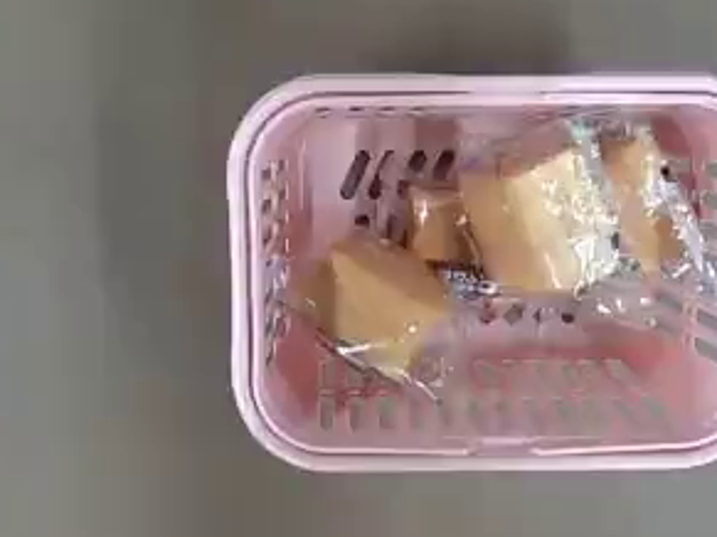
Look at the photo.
Can you tell how far the basket located at (501, 272) is from the camera, in millimeters? No need to be exact. Just the number.

554

From the camera, how far is the surface at (87, 45), in millimeters? No need to be exact. Just the number.

600

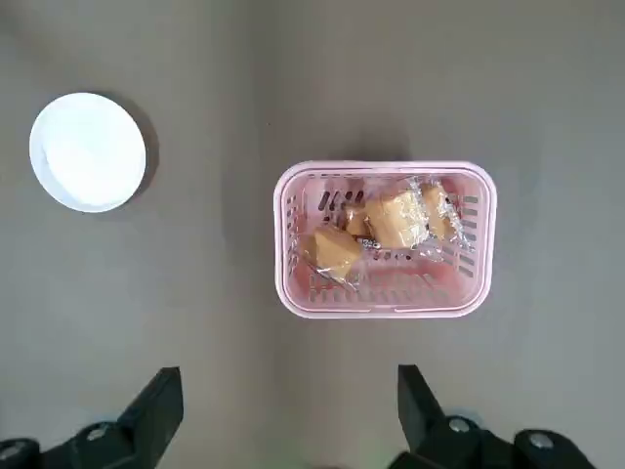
Can you tell how far the small pink basket located at (384, 240) is from the camera, in millimeters? No need to be exact. Just the number.

546

From the camera, how far is the surface at (436, 407), in millimeters? No need to be exact. Just the number.

108

